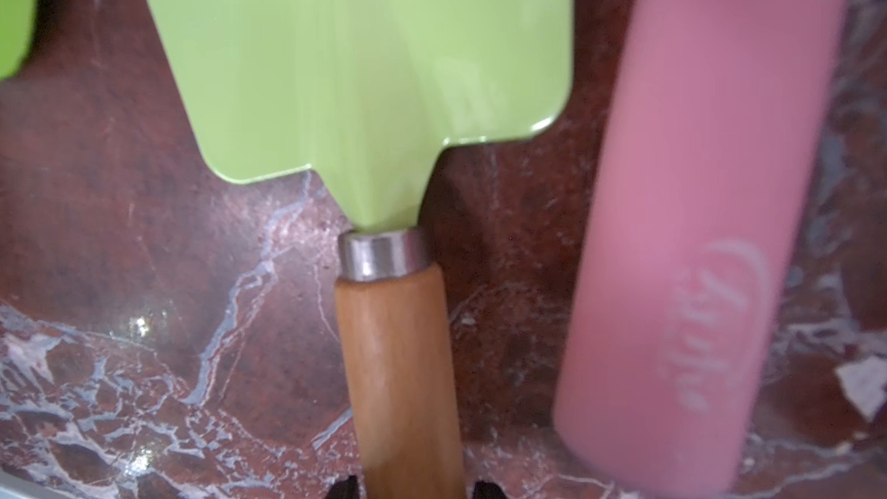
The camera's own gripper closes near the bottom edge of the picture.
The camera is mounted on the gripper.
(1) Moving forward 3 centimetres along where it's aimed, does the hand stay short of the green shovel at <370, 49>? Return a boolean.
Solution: false
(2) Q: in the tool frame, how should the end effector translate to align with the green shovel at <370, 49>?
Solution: 0.8 centimetres left, 9.1 centimetres up
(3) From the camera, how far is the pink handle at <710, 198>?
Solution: 4.7 centimetres
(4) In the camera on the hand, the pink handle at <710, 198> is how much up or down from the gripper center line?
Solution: 7.5 centimetres up
